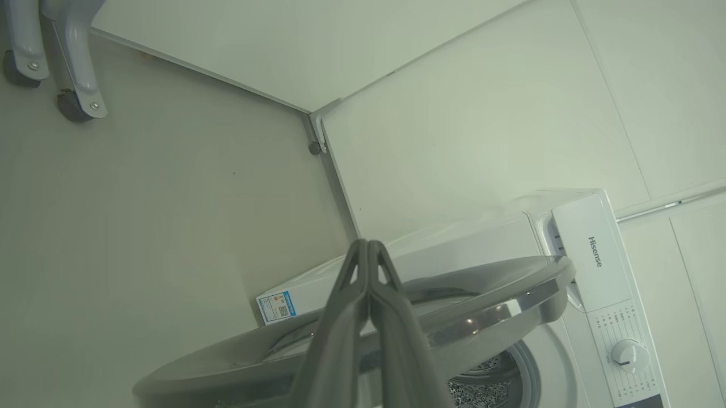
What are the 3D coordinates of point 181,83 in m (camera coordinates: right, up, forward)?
(-0.514, 0.324, 0.756)

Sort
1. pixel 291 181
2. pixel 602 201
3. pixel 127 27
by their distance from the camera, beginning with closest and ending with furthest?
pixel 602 201
pixel 127 27
pixel 291 181

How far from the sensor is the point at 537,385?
0.470m

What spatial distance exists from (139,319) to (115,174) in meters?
0.284

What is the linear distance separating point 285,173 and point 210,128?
11.91 inches

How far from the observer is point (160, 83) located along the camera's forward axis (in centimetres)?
69.5

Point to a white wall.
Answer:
[482, 113]

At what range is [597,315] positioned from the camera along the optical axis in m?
0.419

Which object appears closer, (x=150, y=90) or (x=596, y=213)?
(x=596, y=213)

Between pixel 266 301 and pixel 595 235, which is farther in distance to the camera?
pixel 266 301

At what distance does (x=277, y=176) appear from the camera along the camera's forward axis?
98.7cm

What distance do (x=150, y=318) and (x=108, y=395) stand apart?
0.415 feet

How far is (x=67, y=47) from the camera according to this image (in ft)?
1.516

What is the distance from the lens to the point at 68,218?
0.437 m

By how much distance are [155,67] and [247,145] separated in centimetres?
31.3

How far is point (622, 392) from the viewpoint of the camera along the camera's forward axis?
1.355ft

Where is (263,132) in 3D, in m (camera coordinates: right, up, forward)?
(-0.370, 0.244, 1.012)

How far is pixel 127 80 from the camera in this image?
615 millimetres
